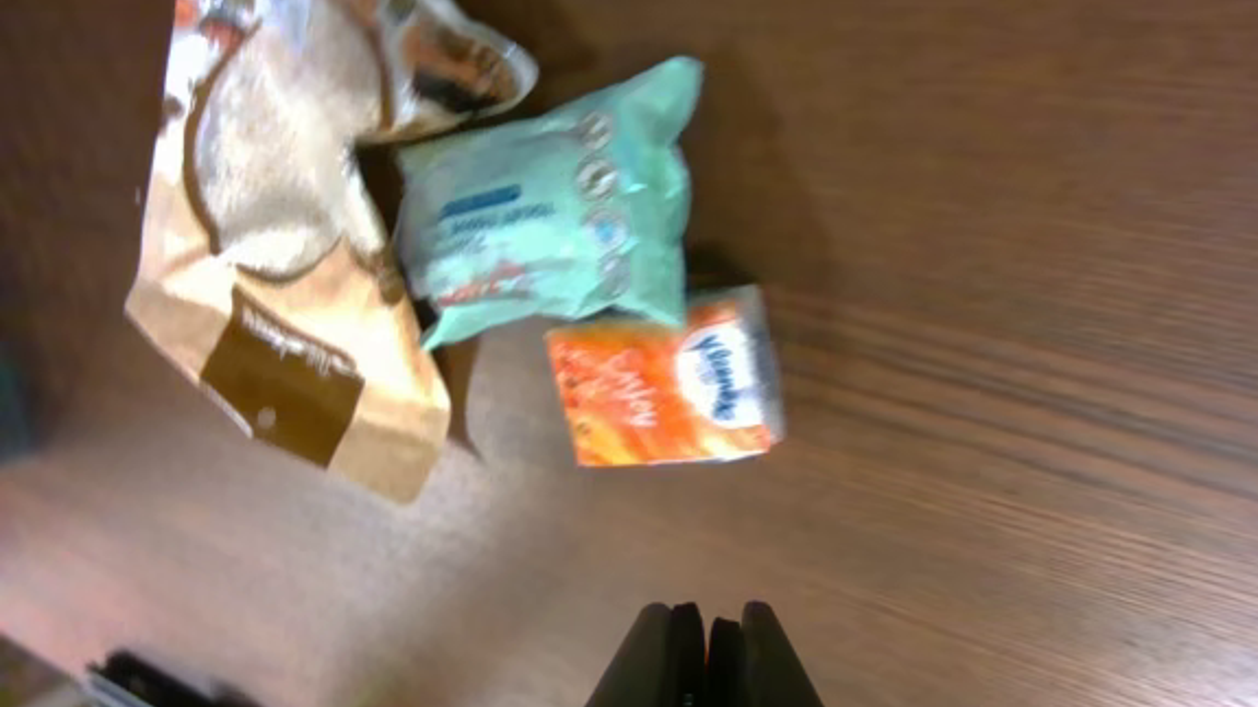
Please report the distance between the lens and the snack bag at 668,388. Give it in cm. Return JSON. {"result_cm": 23.4}
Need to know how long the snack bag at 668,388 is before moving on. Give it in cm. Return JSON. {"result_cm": 7.7}
